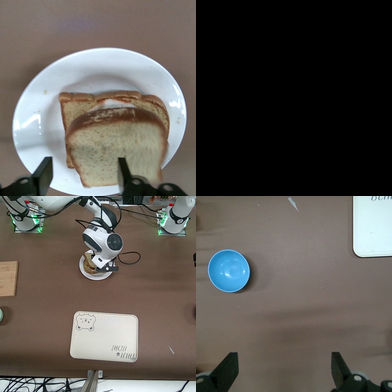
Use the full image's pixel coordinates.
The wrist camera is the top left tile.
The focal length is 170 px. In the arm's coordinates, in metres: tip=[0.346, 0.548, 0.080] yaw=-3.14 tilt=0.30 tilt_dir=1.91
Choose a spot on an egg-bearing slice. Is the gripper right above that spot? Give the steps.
Egg-bearing slice: pixel (71, 106)
Spot straight below the gripper: (85, 152)
Error right in the image: about -0.014 m
Error up in the image: about 0.040 m
Image right, in the arm's axes = (cos(yaw), sin(yaw)) = (cos(-3.14), sin(-3.14)) = (-1.000, -0.002)
Image up, in the arm's axes = (-sin(yaw), cos(yaw)) = (0.002, -1.000)
Move = error right * image right + error up * image up = -0.014 * (-1.000, -0.002) + 0.040 * (0.002, -1.000) = (0.014, -0.040) m
Goal = tip + move = (0.346, 0.548) + (0.014, -0.040) = (0.360, 0.508) m
Length of the move = sqrt(0.014^2 + (-0.040)^2) = 0.042 m
Lined up (within 0.02 m)? 0.042 >= 0.02, so no
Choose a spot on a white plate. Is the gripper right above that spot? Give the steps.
White plate: pixel (35, 108)
Spot straight below the gripper: (85, 152)
Error right in the image: about -0.057 m
Error up in the image: about 0.038 m
Image right, in the arm's axes = (cos(yaw), sin(yaw)) = (cos(-3.14), sin(-3.14)) = (-1.000, -0.002)
Image up, in the arm's axes = (-sin(yaw), cos(yaw)) = (0.002, -1.000)
Move = error right * image right + error up * image up = -0.057 * (-1.000, -0.002) + 0.038 * (0.002, -1.000) = (0.057, -0.038) m
Goal = tip + move = (0.346, 0.548) + (0.057, -0.038) = (0.403, 0.510) m
Length of the move = sqrt(0.057^2 + (-0.038)^2) = 0.069 m
Lined up (within 0.02 m)? 0.069 >= 0.02, so no
